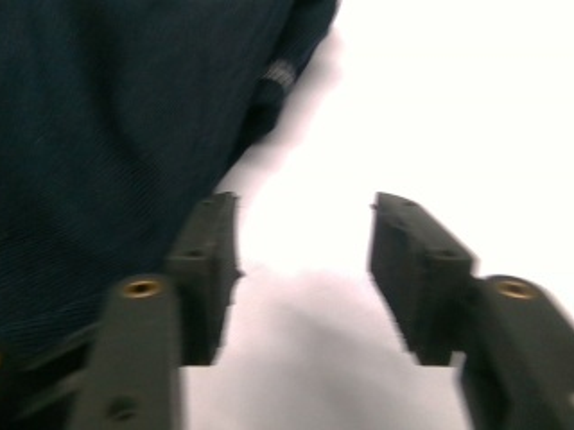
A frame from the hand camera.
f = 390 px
Operator: How far does the camera sit from the point at (221, 119)? Roughly is fine.
Robot: 16 cm, roughly.
Operator: Find the folded cloth and give the pixel.
Robot: (63, 153)
Operator: Given the point at (393, 382) and the point at (56, 36), return the one closer to the camera.
Robot: The point at (393, 382) is nearer.
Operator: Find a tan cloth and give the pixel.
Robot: I don't see a tan cloth.
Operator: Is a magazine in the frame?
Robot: No
